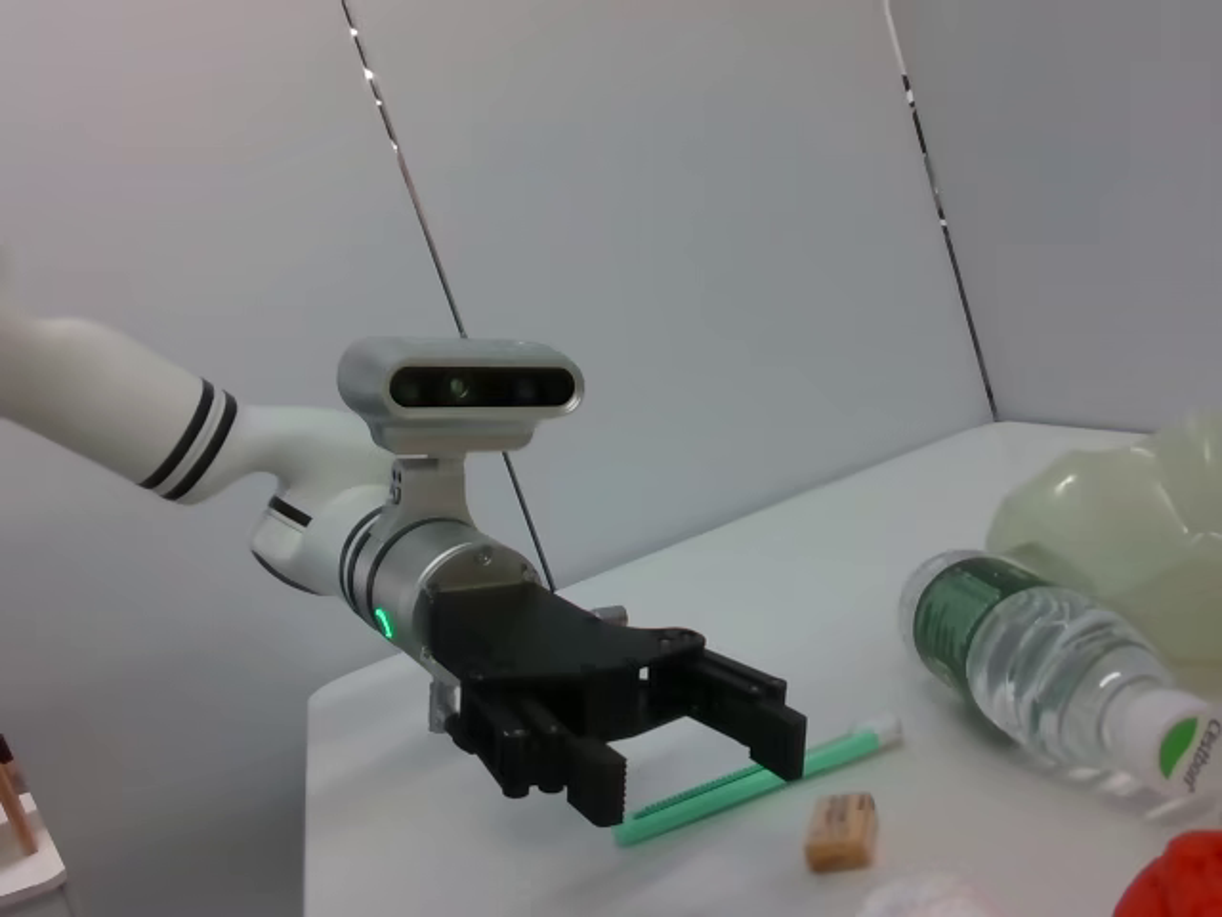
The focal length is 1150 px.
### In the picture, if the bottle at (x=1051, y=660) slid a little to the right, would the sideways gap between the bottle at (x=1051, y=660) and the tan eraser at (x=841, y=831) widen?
yes

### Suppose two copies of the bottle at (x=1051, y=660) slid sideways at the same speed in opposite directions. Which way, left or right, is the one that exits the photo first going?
right

